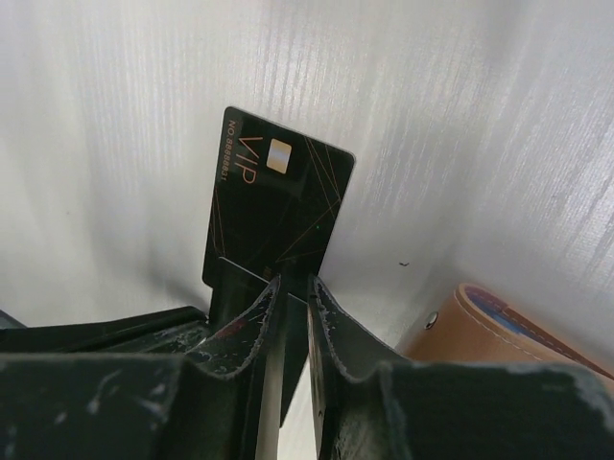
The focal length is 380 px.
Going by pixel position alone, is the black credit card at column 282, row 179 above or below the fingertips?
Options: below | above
above
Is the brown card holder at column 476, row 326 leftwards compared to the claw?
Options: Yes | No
No
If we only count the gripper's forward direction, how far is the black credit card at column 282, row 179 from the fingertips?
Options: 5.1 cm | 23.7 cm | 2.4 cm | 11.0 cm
2.4 cm
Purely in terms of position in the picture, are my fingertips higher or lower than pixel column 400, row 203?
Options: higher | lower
lower
